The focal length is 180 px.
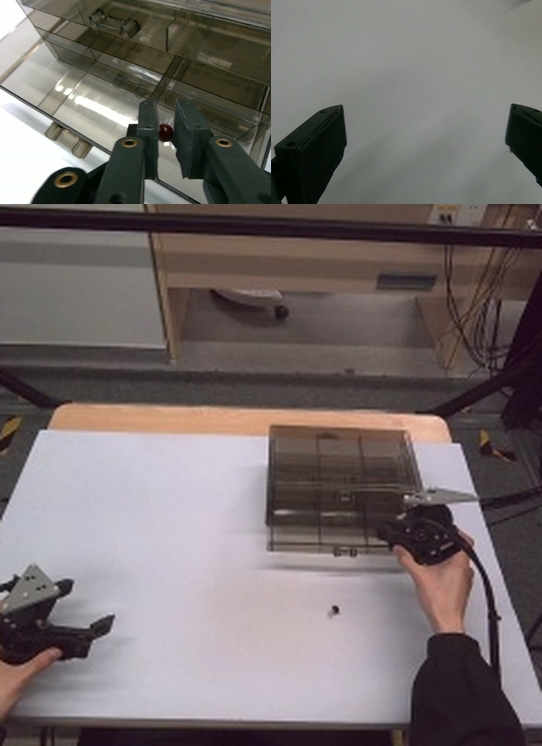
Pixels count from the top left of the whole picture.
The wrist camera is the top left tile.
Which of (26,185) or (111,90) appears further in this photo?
(111,90)

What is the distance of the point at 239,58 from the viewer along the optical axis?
0.094 metres

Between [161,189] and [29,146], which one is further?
[29,146]

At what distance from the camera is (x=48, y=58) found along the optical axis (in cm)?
24.1

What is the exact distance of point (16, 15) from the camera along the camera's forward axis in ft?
1.013

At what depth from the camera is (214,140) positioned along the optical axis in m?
0.068

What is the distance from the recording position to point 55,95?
208mm

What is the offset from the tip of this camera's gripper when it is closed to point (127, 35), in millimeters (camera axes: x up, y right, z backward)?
(47, -22, 0)

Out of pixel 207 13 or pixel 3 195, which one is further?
pixel 3 195

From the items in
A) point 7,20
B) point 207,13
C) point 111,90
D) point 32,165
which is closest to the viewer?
point 207,13

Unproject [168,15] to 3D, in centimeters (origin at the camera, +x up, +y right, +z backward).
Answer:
(4.7, 1.8, -9.8)

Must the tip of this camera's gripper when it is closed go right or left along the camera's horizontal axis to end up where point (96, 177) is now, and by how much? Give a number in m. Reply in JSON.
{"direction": "left", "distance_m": 0.030}

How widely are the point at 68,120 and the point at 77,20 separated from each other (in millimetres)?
95

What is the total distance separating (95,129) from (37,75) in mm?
111

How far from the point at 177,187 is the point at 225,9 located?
0.410 feet

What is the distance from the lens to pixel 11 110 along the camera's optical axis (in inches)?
8.12

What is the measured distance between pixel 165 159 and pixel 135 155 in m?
0.099

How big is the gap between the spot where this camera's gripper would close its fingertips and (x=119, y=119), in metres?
0.077

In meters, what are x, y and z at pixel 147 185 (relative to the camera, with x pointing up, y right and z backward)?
(-0.066, 0.010, -0.146)

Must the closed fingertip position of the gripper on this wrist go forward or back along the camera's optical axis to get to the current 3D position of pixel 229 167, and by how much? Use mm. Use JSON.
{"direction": "back", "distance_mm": 57}

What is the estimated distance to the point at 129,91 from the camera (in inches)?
7.73

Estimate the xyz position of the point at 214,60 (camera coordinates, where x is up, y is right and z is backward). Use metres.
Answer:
(0.024, 0.046, -0.104)

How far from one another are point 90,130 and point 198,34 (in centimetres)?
12.9

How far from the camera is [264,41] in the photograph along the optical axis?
0.079 metres

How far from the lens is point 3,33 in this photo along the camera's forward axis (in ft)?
0.937

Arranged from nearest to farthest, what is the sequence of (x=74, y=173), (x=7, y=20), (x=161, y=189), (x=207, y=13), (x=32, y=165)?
(x=74, y=173) < (x=207, y=13) < (x=161, y=189) < (x=32, y=165) < (x=7, y=20)

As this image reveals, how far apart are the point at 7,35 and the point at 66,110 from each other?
0.273 feet
